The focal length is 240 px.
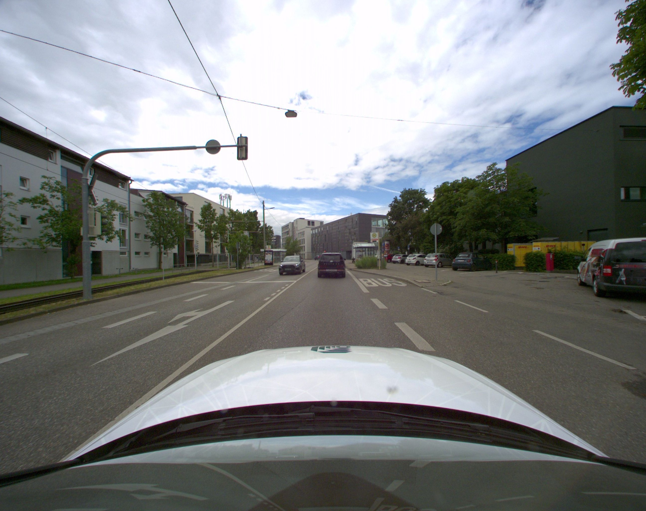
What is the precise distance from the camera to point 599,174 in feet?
60.7

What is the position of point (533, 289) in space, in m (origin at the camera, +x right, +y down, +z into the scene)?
(7.93, 1.33, 9.29)

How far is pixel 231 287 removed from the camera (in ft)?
39.6

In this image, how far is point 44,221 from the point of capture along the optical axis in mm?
17180

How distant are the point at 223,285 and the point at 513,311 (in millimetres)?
12767

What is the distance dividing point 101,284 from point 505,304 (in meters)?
23.0

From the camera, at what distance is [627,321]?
4.96 m

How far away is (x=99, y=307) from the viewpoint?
7.85 m

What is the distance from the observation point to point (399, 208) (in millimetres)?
41355

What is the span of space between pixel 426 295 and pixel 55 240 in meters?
25.4

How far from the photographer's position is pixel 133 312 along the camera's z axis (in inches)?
273

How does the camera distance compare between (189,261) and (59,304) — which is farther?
(189,261)

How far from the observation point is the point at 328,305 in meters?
7.16

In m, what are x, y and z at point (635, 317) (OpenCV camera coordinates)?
(6.79, 1.36, 5.33)

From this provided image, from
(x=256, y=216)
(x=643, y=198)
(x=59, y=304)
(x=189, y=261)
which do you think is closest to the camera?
(x=59, y=304)

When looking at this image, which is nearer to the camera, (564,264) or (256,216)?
(564,264)

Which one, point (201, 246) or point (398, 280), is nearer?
point (398, 280)

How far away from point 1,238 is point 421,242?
40230 millimetres

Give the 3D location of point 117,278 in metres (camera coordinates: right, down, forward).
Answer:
(-18.55, 2.11, 21.34)

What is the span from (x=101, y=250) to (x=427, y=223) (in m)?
36.1

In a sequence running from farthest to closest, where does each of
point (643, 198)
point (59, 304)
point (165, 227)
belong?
point (165, 227) → point (643, 198) → point (59, 304)

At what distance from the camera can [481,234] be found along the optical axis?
2083cm

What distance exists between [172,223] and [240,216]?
13.4 meters
